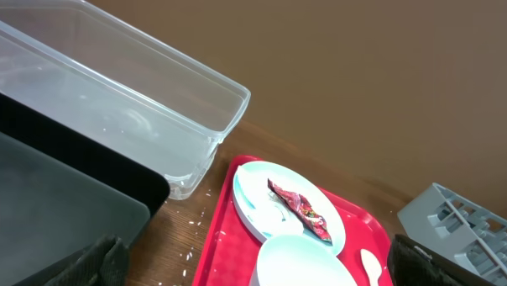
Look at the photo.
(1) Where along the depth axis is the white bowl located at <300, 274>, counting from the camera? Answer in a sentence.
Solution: As far as I can tell, the white bowl located at <300, 274> is 295 millimetres from the camera.
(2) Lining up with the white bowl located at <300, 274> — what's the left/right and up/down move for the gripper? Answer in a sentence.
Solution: The end effector points straight at the white bowl located at <300, 274> after shifting 46 millimetres right and 177 millimetres down.
